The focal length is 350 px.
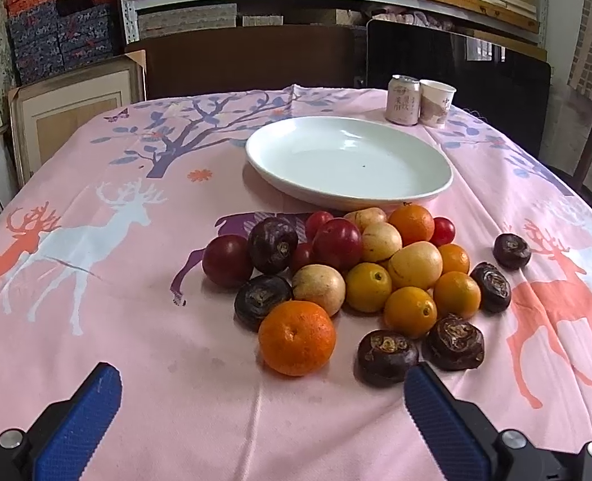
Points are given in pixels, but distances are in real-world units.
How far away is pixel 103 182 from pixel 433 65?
1.304 m

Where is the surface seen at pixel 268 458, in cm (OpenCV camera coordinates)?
(-1.3, 11.8, 16.1)

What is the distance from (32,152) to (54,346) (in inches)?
55.17

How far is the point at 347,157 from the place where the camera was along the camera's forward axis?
0.462 metres

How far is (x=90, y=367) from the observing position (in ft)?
0.647

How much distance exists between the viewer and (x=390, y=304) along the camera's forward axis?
0.230 m

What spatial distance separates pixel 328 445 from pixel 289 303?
8.9 centimetres

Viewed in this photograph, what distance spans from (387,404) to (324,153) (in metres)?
0.352

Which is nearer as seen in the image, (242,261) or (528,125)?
(242,261)

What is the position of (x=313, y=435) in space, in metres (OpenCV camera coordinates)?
(0.012, 0.110, 0.175)

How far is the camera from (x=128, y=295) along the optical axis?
0.257m

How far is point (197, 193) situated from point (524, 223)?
1.307 ft

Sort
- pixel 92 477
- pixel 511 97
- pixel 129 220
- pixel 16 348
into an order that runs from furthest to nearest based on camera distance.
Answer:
1. pixel 511 97
2. pixel 129 220
3. pixel 16 348
4. pixel 92 477

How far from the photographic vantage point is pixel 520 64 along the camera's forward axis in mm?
1189

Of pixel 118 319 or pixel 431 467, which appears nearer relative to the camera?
pixel 431 467

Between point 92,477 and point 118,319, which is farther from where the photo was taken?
point 118,319

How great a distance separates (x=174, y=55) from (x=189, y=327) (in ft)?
4.193

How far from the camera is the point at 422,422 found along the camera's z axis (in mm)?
94

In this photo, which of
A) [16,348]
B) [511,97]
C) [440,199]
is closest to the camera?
[16,348]

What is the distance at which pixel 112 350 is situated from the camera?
0.212 metres

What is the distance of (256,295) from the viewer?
239 millimetres

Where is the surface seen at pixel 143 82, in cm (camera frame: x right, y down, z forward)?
(-56.7, -62.1, 114.3)

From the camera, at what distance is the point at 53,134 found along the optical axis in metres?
1.132
